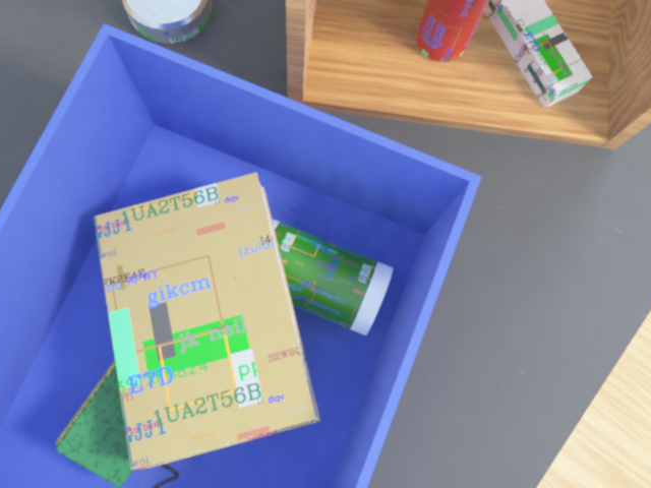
### At what distance from the camera does the point at (x=216, y=60) appear in centimeters? Format: JSON
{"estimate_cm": 67.1}

### Looking at this photo, what's the depth of the point at (x=296, y=27) in centimeters? Format: JSON
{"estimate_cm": 52.0}

### I need to know: is the book at (x=201, y=322) nearer the camera than the point at (x=74, y=260) is? Format: JSON
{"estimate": true}

### Which one's further back, the point at (x=133, y=358) or the point at (x=285, y=174)? Format: JSON
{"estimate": "point at (x=285, y=174)"}

### is the point at (x=462, y=211) behind the point at (x=462, y=13) depth-wise
Format: JSON
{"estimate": false}

### What distance is there between the point at (x=285, y=174) and the book at (x=201, y=322) in centimeters? Format: JSON
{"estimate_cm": 18.6}

### Give the 3D distance separating the point at (x=216, y=60) and the point at (x=133, y=358). [centimeters] Format: JSON
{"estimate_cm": 32.2}

